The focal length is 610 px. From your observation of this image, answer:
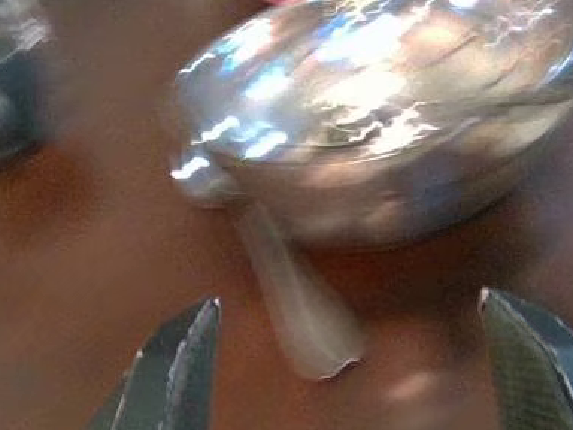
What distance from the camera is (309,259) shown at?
0.260 metres

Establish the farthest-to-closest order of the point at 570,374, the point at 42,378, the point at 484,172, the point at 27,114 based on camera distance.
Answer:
1. the point at 27,114
2. the point at 42,378
3. the point at 484,172
4. the point at 570,374

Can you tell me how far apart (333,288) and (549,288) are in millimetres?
81

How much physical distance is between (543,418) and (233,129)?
204mm

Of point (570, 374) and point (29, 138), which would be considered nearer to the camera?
point (570, 374)

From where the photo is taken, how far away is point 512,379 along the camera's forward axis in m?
0.095

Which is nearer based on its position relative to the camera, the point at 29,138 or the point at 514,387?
the point at 514,387

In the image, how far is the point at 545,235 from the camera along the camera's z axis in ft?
0.774

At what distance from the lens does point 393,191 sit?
209 millimetres

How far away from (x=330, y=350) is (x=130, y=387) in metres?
0.146

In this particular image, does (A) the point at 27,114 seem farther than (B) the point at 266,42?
Yes

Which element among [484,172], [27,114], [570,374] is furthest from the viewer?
[27,114]

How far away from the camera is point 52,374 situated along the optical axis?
0.264m

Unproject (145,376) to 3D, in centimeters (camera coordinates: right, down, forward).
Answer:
(-1.9, 2.2, 8.3)

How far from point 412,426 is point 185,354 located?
0.129m

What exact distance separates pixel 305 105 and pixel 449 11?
80 mm

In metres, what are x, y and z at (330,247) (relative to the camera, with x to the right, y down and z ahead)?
(0.018, 0.013, 0.253)

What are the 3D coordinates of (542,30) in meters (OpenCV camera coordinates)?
(0.103, -0.074, 0.245)

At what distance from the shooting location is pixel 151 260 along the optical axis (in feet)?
1.008

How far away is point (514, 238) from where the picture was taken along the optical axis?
0.240 metres

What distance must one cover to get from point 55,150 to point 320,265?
258mm

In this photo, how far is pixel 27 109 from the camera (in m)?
0.427

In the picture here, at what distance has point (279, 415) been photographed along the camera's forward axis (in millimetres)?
209
